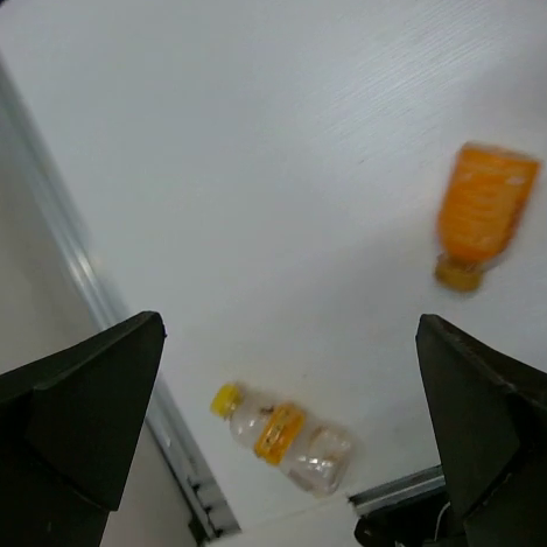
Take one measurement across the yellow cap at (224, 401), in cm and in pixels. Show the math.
Physical size: about 3.5 cm
Endpoints: (214, 413), (238, 386)
Size in the image = sqrt((238 - 214)^2 + (413 - 386)^2) = 36 px
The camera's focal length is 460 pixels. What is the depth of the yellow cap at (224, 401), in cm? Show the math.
Distance = focal length * physical size / size in the image = 460 * 3.5 / 36 = 44.7 cm
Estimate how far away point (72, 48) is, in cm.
49.2
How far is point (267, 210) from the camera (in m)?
0.46
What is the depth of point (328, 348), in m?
0.46
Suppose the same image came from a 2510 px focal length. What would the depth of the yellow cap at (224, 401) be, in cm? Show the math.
Distance = focal length * physical size / size in the image = 2510 * 3.5 / 36 = 244.0 cm
